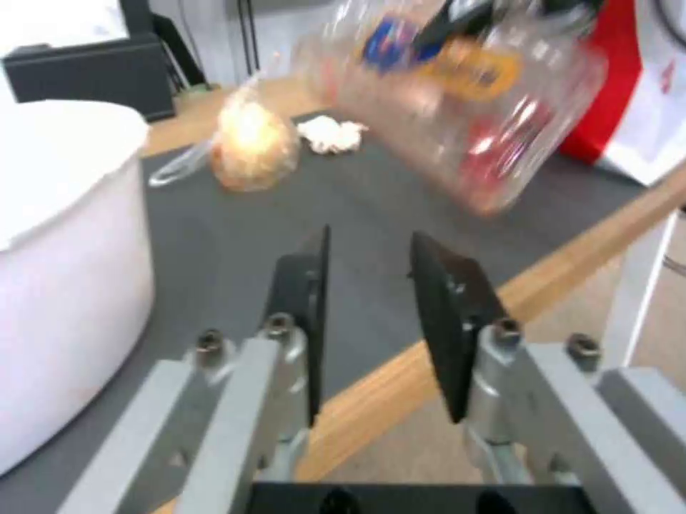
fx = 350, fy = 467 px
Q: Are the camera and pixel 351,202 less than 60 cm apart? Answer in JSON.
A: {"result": true}
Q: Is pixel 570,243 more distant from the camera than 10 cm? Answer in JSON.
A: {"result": true}
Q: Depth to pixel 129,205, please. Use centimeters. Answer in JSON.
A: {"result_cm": 19.3}
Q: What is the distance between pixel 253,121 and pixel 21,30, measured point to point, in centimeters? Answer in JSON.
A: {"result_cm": 48.3}
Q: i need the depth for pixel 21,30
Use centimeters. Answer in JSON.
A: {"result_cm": 55.1}
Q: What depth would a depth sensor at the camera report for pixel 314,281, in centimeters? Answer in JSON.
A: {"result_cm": 9.9}
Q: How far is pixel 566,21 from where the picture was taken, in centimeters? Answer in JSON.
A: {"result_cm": 23.3}
